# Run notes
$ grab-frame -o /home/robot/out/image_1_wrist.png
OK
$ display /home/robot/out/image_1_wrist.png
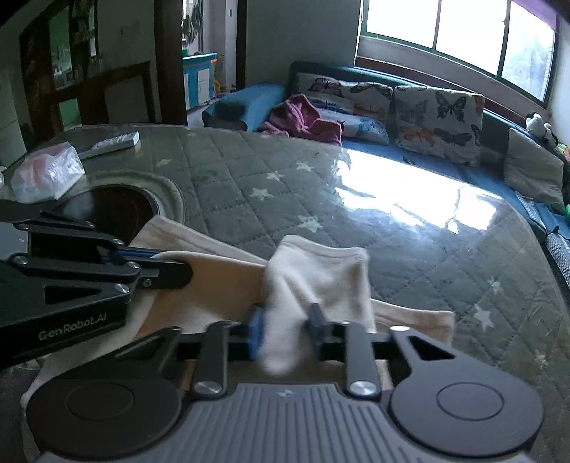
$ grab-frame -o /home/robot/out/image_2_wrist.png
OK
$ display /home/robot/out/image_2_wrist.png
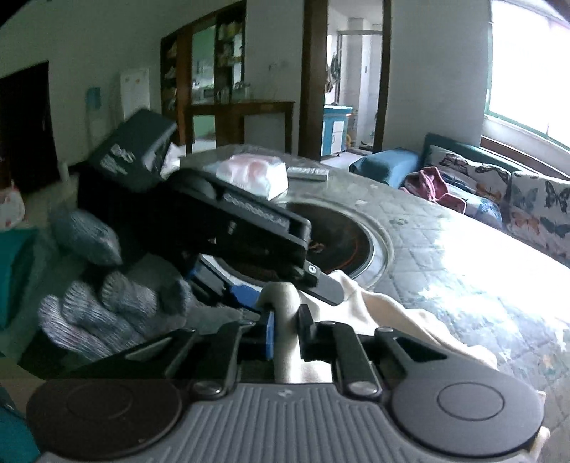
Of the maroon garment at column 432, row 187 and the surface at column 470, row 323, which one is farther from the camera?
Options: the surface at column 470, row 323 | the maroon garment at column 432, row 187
the maroon garment at column 432, row 187
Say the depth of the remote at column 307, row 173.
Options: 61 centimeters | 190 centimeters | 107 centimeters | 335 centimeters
61 centimeters
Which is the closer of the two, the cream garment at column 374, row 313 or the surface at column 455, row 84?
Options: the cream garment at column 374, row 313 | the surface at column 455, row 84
the cream garment at column 374, row 313
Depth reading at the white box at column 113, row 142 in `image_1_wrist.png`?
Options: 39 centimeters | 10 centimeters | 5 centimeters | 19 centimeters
39 centimeters
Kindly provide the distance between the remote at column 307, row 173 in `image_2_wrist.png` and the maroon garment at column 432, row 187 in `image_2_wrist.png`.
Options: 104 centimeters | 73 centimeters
104 centimeters
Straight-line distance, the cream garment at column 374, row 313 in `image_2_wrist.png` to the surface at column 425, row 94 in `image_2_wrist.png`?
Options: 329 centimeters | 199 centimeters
199 centimeters
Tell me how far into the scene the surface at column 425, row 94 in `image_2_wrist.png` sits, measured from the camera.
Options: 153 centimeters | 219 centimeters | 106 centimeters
153 centimeters
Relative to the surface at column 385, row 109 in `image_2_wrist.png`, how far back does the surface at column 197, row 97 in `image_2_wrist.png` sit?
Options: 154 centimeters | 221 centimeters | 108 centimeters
221 centimeters
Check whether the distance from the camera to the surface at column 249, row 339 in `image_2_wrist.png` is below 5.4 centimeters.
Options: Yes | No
No
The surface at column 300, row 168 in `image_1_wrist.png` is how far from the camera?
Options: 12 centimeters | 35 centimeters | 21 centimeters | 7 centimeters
35 centimeters
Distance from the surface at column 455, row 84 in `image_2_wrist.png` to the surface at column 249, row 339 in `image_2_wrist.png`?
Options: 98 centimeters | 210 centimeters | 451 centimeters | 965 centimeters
210 centimeters
